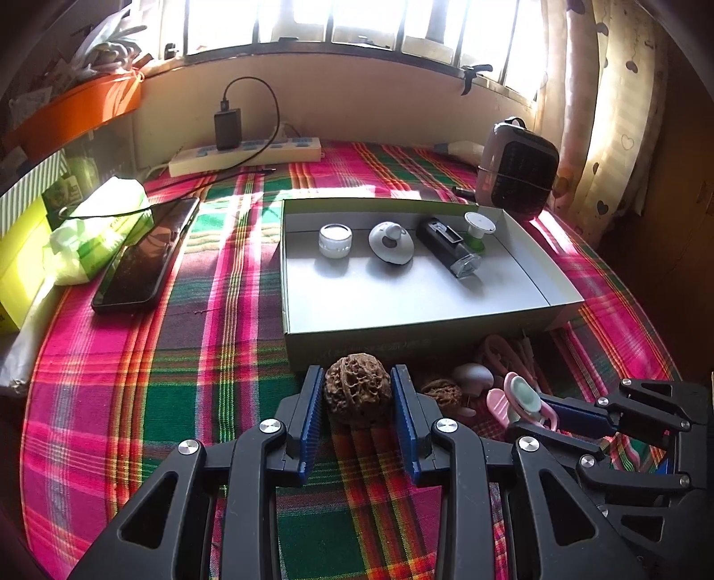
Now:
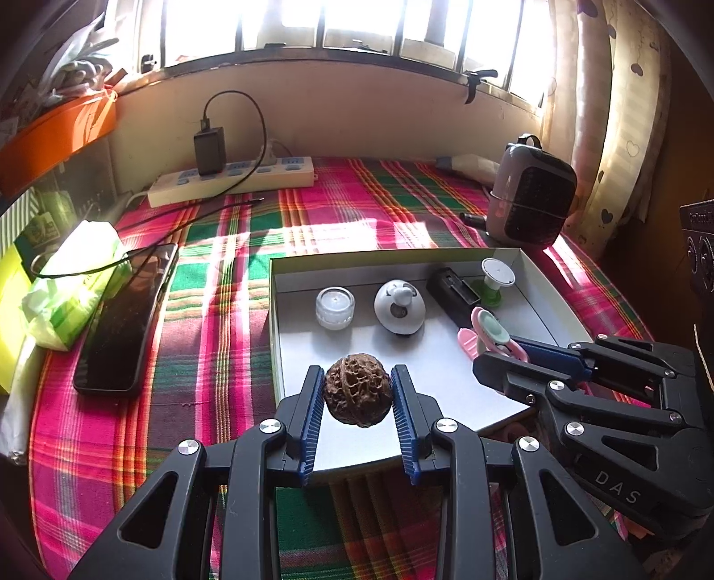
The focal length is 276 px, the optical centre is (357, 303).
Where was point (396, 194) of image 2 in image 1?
[395, 170]
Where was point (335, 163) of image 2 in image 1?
[341, 146]
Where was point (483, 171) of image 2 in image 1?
[476, 155]
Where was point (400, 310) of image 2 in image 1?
[390, 242]
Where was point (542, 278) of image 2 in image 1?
[525, 236]
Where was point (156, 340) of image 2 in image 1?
[176, 267]
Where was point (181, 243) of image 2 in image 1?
[201, 199]
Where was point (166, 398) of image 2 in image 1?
[180, 308]
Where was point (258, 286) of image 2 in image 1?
[270, 227]
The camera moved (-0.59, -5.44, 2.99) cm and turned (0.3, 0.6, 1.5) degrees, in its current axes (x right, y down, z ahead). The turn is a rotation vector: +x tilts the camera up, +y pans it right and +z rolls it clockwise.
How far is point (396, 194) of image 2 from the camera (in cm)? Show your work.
Match in image 1: (395, 170)
Lens distortion: too large to triangulate
Estimated depth ≈ 37.5 cm
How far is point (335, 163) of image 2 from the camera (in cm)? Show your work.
Match in image 1: (341, 146)
Lens distortion: too large to triangulate
Estimated depth ≈ 44.3 cm
